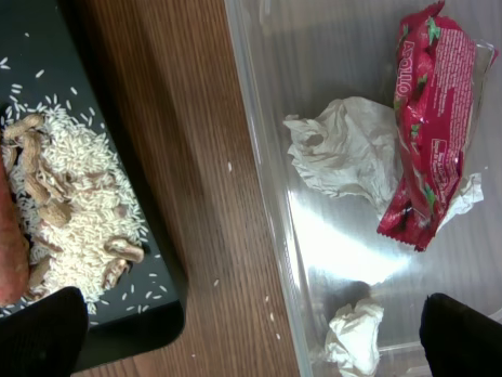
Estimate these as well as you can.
horizontal and vertical end effector correction for the red wrapper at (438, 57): Right 10.2 cm, then up 4.9 cm.
finger alignment to the white tissue at (352, 350): Right 6.7 cm, then down 13.7 cm.
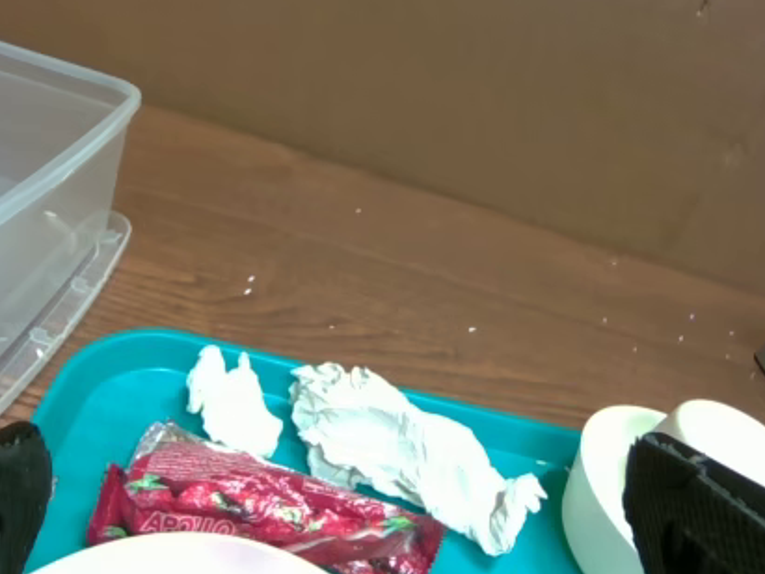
horizontal and vertical end effector correction for the white plate at (203, 546): Left 4.8 cm, then down 11.8 cm.
finger alignment to the red wrapper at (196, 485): Left 5.4 cm, then down 11.1 cm.
